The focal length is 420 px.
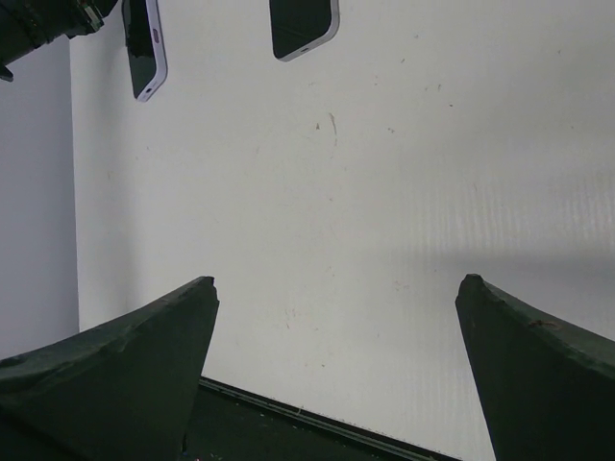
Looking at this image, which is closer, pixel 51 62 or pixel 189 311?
pixel 189 311

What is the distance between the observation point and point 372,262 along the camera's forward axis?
0.295m

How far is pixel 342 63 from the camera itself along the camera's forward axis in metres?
0.312

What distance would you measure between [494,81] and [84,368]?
0.240 metres

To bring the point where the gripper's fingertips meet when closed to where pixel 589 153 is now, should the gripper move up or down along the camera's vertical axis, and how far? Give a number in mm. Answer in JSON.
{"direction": "up", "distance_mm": 58}

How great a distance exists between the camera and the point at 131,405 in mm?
92

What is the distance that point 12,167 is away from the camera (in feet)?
2.428

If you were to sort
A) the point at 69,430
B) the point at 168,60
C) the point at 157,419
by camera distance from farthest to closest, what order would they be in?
1. the point at 168,60
2. the point at 157,419
3. the point at 69,430

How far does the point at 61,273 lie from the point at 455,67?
77.6 centimetres

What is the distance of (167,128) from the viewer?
0.510 meters

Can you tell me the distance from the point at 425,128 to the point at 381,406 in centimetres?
19.5

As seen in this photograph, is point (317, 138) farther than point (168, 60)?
No

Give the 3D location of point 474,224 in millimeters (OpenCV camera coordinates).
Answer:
(100, -4, 240)

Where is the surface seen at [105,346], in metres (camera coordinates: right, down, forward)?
(-0.041, 0.024, 0.088)

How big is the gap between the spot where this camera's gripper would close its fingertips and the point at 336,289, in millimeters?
173

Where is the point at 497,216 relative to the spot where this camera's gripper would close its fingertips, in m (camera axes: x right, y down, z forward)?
(0.098, -0.027, 0.081)

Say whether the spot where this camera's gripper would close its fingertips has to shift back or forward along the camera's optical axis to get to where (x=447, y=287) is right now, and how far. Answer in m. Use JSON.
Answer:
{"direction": "forward", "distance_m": 0.104}

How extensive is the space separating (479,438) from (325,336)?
0.133 m

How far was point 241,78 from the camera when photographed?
40.3 cm

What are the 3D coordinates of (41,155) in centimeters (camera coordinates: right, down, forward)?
(-46.8, -13.3, 77.0)

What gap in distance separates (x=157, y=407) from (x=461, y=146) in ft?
0.704

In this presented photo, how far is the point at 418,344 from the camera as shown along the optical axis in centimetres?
26.8

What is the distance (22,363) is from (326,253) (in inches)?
10.13

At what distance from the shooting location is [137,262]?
57.3cm

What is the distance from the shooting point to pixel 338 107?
31.6cm

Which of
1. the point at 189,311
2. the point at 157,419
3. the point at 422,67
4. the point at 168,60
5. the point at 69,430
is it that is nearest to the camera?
the point at 69,430

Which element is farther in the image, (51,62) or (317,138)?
(51,62)
